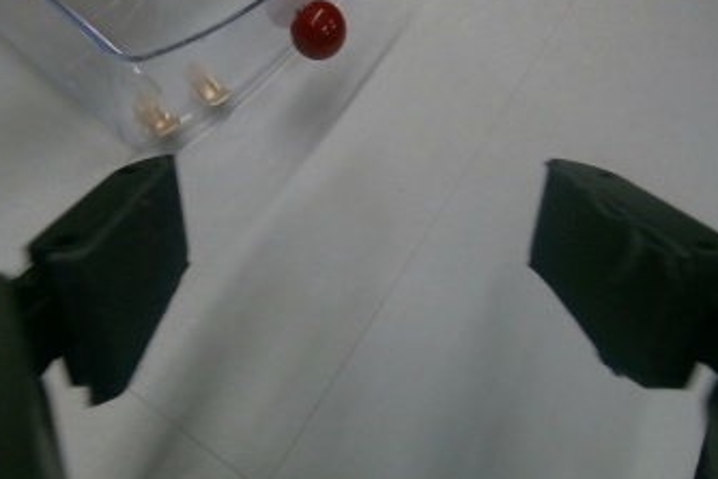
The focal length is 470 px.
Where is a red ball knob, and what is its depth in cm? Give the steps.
Pixel: (317, 26)
Endpoints: (318, 1), (318, 59)
Size in the image = 59 - 1 = 58 px
True size ≈ 1.6 cm
Distance from the camera = focal length * true size / size in the image = 470 * 1.6 / 58 = 13.0 cm
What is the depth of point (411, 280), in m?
0.15
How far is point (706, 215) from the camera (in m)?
0.18
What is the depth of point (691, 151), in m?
0.18
